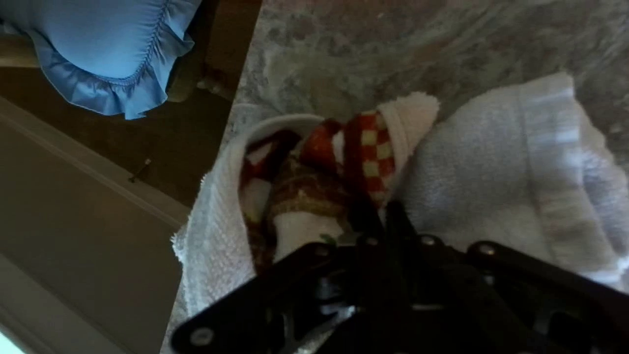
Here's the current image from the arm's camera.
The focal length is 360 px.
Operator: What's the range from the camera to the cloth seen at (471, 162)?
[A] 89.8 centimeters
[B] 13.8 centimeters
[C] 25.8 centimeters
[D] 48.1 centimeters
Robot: [B]
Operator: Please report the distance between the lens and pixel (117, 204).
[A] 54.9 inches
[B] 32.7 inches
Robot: [B]
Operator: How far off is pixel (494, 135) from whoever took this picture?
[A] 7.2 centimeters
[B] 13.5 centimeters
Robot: [B]
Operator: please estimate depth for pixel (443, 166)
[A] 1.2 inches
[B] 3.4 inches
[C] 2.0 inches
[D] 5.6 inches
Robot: [D]
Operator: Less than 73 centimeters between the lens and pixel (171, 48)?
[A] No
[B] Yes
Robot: [B]
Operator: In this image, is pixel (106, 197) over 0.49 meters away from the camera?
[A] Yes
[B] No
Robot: [A]
